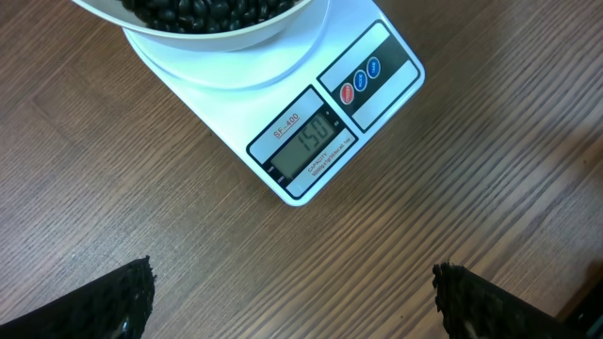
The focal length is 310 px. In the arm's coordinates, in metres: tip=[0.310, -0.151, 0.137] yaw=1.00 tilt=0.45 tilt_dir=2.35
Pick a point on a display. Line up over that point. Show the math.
Display: pixel (313, 137)
Where the gripper would land: (281, 209)
Offset right in the picture ≈ 0.022 m
Offset up in the picture ≈ 0.056 m
Picture right, in the arm's axes = (cos(yaw), sin(yaw)) = (cos(1.00), sin(1.00)) = (0.540, 0.841)
Picture up, in the arm's axes = (-sin(yaw), cos(yaw)) = (-0.841, 0.540)
Move = offset right × picture right + offset up × picture up = 0.022 × (0.540, 0.841) + 0.056 × (-0.841, 0.540) = (-0.035, 0.049) m
Goal = tip + move = (0.310, -0.151) + (-0.035, 0.049) = (0.275, -0.102) m
Distance to move = √((-0.035)² + 0.049²) = 0.060 m
Lined up to begin with (within 0.02 m)? 0.060 ≥ 0.02, so no
